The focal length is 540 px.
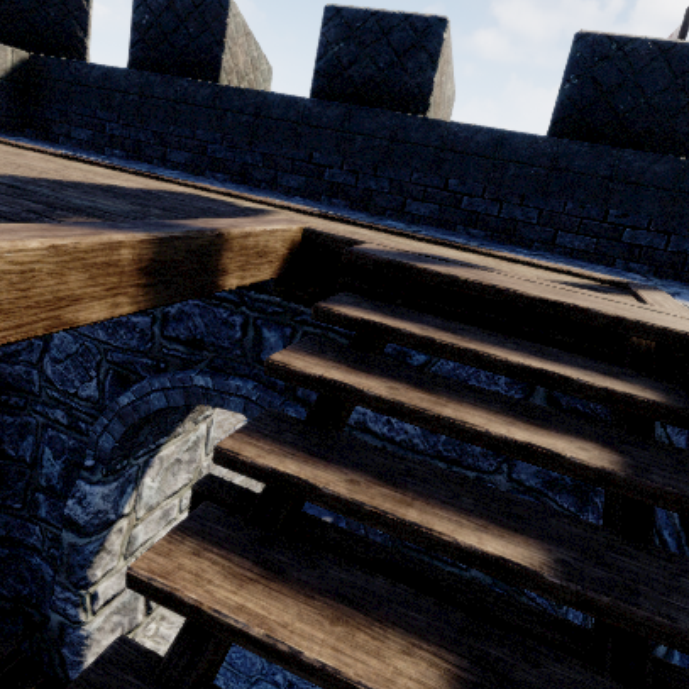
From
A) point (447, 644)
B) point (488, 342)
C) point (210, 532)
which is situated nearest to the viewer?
point (447, 644)

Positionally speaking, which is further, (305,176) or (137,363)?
(305,176)

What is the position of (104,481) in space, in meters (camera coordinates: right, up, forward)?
(-2.51, -1.41, 5.72)

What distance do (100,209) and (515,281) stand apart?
73.6 inches

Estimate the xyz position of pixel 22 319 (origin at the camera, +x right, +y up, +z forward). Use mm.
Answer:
(-765, 64, 1285)

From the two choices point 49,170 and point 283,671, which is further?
point 283,671

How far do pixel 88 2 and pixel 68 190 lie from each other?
5.88 m

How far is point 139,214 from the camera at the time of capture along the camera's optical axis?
252cm

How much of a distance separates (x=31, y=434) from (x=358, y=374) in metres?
5.57

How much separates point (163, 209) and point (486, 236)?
3.43 m

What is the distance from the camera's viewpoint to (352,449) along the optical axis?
173 centimetres

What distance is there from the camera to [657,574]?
1.42 metres

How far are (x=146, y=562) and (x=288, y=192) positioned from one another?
200 inches

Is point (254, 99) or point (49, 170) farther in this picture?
point (254, 99)

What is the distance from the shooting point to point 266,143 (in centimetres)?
586

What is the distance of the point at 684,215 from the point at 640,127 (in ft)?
3.01

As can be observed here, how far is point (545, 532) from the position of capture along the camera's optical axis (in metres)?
1.50

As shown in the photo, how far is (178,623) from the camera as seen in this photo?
7680mm

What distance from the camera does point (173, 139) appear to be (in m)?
6.26

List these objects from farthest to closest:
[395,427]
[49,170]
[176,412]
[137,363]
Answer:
[176,412] → [137,363] → [395,427] → [49,170]

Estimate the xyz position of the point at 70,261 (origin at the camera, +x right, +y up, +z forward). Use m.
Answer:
(-0.70, 0.21, 1.36)

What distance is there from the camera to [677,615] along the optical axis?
129 centimetres

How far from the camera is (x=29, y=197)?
239 cm
